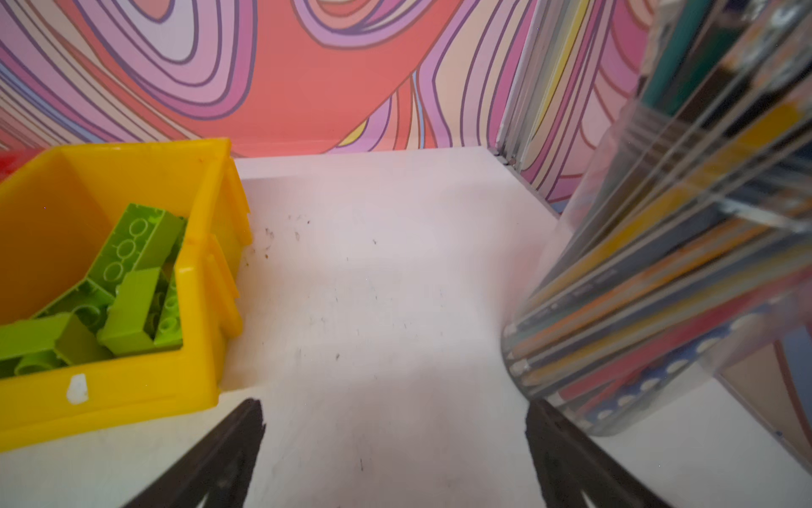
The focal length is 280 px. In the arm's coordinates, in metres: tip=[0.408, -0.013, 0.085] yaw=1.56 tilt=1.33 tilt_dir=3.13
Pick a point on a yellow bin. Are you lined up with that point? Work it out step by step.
Yellow bin: pixel (66, 198)
Where the gripper would land, going straight down: (381, 480)
Gap right in the picture ≈ -0.223 m
Gap up in the picture ≈ 0.137 m
Picture right, in the arm's axes = (cos(yaw), sin(yaw)) = (cos(1.56), sin(1.56)) = (0.011, 1.000)
Picture up, in the arm's axes = (-sin(yaw), cos(yaw)) = (-1.000, 0.011)
Move = gap right × picture right + gap up × picture up = -0.223 × (0.011, 1.000) + 0.137 × (-1.000, 0.011) = (-0.139, -0.221) m
Target = tip + move = (0.408, -0.013) + (-0.139, -0.221) = (0.269, -0.234) m
Length of the move = √((-0.139)² + (-0.221)²) = 0.261 m
Lined up (within 0.02 m)? 0.261 ≥ 0.02, so no
